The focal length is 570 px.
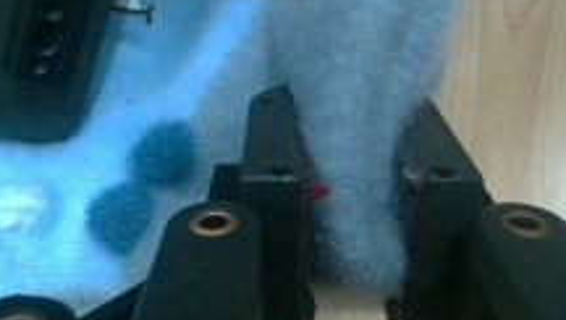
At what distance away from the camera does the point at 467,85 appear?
0.690 ft

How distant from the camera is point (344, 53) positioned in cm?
8.7

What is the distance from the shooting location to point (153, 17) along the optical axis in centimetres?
12.9

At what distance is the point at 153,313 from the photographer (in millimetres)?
53

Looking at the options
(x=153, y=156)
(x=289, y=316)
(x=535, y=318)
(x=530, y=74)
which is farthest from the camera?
(x=530, y=74)

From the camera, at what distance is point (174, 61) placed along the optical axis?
0.393ft

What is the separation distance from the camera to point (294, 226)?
2.78 inches

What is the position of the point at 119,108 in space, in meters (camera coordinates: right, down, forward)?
(-0.034, -0.011, 0.119)

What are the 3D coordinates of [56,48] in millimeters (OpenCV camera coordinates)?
(-39, -19, 96)

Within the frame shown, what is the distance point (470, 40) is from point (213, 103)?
14.1 cm

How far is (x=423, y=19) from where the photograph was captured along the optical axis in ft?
0.294

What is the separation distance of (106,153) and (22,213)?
0.070 ft

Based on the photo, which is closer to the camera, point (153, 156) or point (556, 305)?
point (556, 305)

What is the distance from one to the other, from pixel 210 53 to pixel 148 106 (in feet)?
0.055

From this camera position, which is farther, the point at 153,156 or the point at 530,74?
the point at 530,74

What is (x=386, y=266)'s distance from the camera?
7.7 cm

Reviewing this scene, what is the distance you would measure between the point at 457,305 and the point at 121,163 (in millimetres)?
68

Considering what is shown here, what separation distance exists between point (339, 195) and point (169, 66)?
0.058 m

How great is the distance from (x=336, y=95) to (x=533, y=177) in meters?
0.132

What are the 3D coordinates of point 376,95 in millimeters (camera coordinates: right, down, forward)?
(14, -10, 86)

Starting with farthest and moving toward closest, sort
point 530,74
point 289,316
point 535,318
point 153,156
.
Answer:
point 530,74 → point 153,156 → point 289,316 → point 535,318

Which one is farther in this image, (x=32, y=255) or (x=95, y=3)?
(x=32, y=255)

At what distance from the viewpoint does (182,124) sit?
11.2 centimetres
